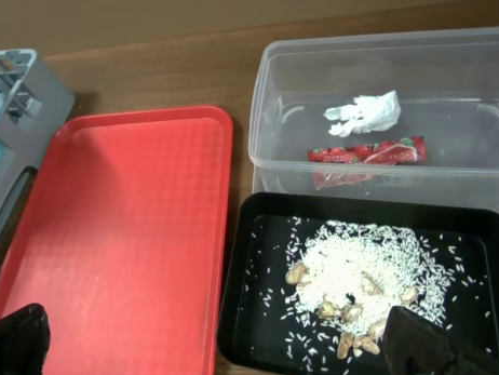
Q1. The black tray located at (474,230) sideways from the fingers: how far?
A1. 269 mm to the right

Q2. Along the gripper's forward direction, how far do the fingertips have left to the black tray?
A2. approximately 244 mm

